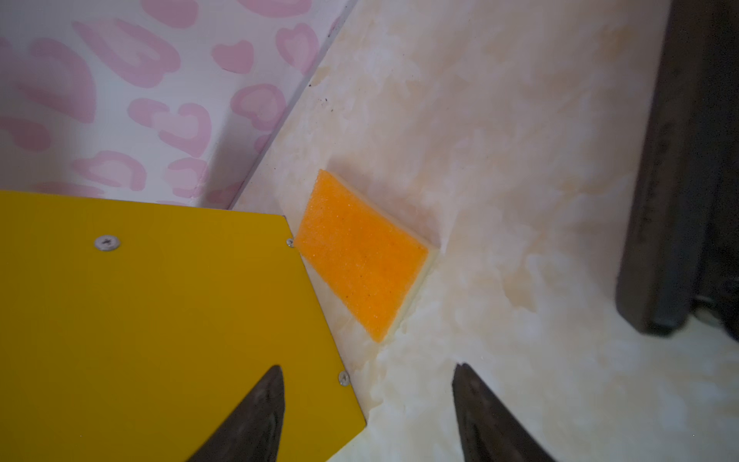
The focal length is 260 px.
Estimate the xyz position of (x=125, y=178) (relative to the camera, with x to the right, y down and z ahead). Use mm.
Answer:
(-290, -61, 310)

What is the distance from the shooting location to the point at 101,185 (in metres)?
0.306

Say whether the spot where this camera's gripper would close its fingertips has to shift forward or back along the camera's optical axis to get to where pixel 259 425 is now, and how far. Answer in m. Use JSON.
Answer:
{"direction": "back", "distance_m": 0.021}

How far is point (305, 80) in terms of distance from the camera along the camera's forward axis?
28.6 cm

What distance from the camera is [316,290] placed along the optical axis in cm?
24.1

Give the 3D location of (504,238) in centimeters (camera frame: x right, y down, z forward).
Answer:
(7.6, 0.3, 14.3)

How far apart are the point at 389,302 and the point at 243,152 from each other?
0.291m

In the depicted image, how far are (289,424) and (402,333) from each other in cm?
9.1

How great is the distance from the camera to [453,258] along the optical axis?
16.1 cm

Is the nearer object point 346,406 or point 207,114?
point 346,406

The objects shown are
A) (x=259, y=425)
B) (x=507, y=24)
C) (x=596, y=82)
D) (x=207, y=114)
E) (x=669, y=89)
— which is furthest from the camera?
(x=207, y=114)

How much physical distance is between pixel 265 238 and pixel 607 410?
0.813ft

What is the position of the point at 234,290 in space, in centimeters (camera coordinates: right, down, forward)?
(-9.9, 4.0, 19.2)

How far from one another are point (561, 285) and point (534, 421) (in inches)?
2.63

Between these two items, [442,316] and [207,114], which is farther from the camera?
[207,114]

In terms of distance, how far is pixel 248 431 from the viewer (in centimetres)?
6.7

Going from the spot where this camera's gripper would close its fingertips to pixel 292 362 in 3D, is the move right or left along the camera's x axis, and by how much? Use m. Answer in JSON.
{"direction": "left", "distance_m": 0.054}

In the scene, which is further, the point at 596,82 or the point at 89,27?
the point at 89,27

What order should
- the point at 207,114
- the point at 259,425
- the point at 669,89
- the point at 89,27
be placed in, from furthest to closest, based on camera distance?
1. the point at 207,114
2. the point at 89,27
3. the point at 669,89
4. the point at 259,425

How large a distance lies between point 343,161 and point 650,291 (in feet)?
0.644

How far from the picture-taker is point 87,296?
136mm

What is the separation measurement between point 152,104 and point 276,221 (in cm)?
16.3

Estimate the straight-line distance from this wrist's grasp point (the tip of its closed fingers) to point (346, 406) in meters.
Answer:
0.129

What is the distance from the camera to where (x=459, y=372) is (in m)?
0.089

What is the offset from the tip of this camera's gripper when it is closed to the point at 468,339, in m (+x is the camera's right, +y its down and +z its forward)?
(0.061, 0.009, 0.060)

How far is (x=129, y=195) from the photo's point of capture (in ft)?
1.088

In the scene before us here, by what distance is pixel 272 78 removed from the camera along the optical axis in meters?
0.283
